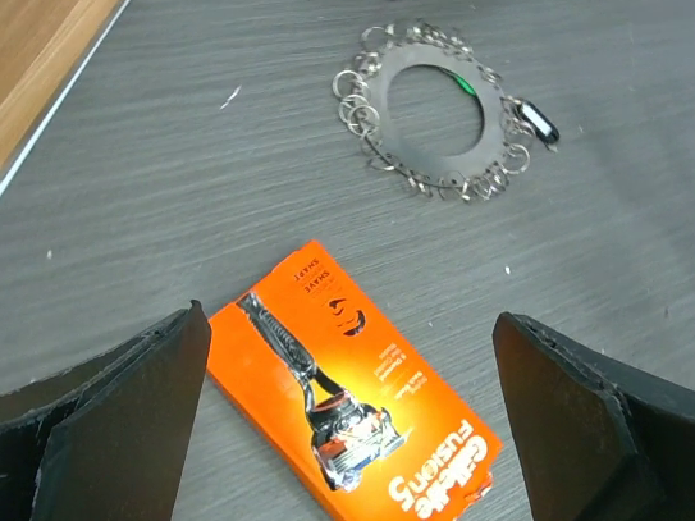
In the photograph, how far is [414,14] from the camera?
1.452 feet

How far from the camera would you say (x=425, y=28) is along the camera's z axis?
17.34 inches

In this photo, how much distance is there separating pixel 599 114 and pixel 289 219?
0.32 m

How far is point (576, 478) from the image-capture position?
93mm

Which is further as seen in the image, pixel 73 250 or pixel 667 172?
pixel 667 172

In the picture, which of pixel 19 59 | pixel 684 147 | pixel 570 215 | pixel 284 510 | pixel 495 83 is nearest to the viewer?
pixel 284 510

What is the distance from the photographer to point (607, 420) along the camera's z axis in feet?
0.27

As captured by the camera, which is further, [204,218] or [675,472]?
[204,218]

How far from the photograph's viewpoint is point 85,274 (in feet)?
0.97

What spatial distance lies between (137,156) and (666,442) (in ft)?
1.09

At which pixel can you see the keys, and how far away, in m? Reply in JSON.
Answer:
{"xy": [538, 122], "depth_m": 0.434}

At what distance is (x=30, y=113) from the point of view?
12.19 inches

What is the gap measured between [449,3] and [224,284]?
339 mm

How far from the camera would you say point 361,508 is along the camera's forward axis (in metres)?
0.27

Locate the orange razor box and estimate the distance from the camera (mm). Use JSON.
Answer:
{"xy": [359, 397], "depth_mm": 291}

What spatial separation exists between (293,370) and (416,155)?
195 mm

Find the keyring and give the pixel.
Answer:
(433,164)

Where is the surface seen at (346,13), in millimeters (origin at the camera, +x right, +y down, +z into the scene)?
(-1, -207, 421)

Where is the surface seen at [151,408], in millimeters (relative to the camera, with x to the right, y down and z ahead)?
(-42, 32, 110)

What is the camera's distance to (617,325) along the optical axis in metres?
0.39
